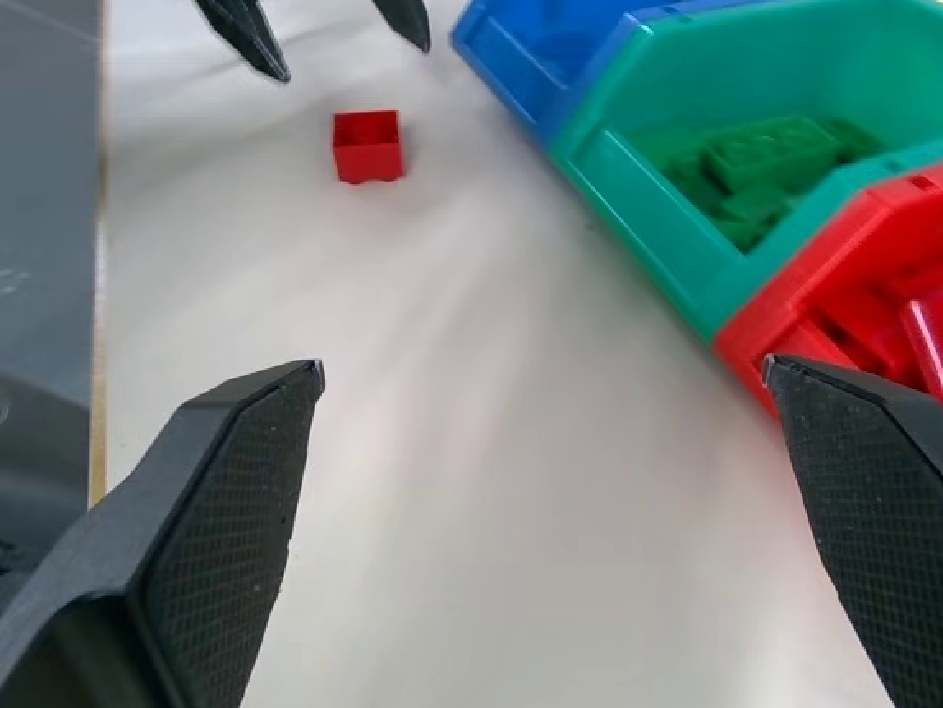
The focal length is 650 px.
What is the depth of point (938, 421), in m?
0.072
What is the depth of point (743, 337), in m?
0.206
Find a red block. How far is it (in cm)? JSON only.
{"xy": [367, 138], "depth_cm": 31.6}
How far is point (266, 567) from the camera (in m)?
0.078
